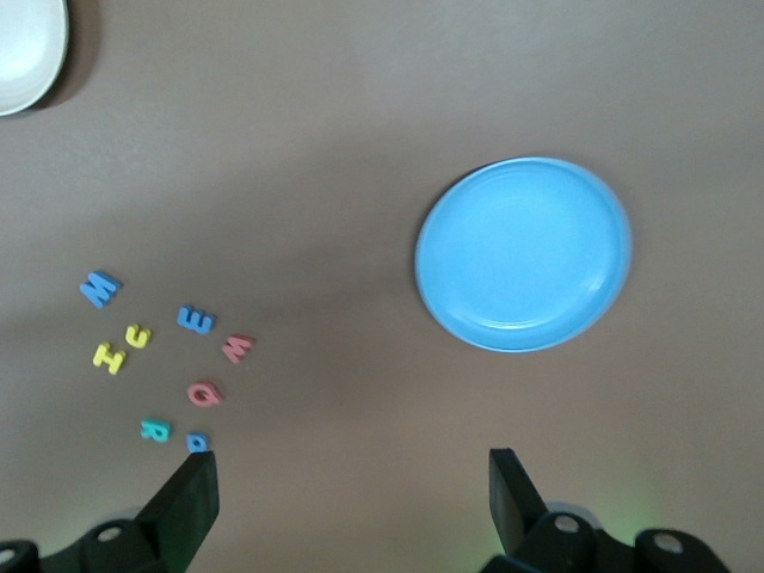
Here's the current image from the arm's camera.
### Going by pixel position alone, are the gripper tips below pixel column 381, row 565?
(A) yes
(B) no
B

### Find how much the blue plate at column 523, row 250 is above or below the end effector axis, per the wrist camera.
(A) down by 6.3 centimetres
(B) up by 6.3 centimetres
B

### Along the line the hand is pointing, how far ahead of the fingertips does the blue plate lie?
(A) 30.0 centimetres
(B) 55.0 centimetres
A

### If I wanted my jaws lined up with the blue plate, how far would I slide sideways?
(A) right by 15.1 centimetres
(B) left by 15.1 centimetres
A

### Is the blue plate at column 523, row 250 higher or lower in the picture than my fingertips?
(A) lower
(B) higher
B

